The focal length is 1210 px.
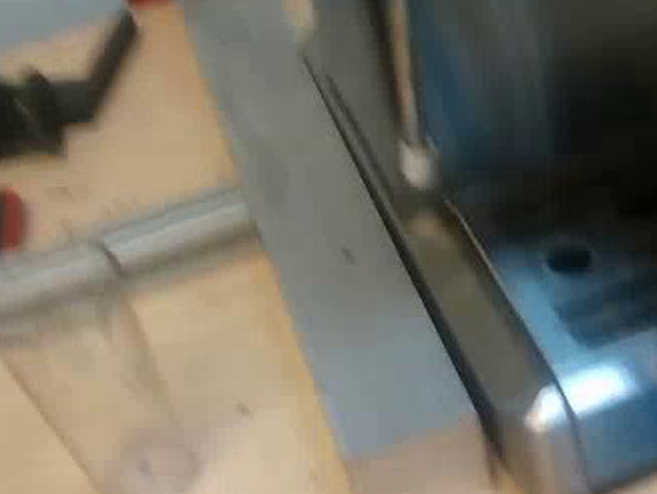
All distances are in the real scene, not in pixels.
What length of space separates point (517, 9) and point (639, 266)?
10.7 centimetres

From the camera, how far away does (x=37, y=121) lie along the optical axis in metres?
0.684

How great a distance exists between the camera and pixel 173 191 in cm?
64.4

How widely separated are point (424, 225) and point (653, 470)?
13.7 centimetres

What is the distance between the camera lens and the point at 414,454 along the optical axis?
0.433 m

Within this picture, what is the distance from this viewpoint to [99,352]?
43.1cm

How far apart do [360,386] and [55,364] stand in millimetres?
108

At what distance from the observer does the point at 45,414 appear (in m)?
0.448

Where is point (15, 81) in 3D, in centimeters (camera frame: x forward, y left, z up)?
(73.0, 17.9, 9.4)

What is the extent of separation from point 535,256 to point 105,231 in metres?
0.219

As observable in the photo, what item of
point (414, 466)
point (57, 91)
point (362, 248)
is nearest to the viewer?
point (414, 466)

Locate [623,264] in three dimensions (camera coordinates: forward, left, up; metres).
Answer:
(0.459, -0.112, -0.006)

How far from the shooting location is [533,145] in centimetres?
50.5

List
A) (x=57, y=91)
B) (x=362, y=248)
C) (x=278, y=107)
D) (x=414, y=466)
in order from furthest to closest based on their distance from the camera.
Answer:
(x=57, y=91) → (x=278, y=107) → (x=362, y=248) → (x=414, y=466)

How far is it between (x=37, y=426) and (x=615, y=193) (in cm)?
27.0

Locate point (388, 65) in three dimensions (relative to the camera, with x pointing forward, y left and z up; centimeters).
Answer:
(46.7, -2.3, 6.8)

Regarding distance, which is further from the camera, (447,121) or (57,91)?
(57,91)

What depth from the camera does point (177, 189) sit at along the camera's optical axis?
645mm

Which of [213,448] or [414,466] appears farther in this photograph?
[213,448]

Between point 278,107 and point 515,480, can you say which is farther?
point 278,107

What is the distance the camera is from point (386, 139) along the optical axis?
1.667ft

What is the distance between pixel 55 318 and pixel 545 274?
18.2 centimetres

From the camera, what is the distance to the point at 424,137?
47.7 cm
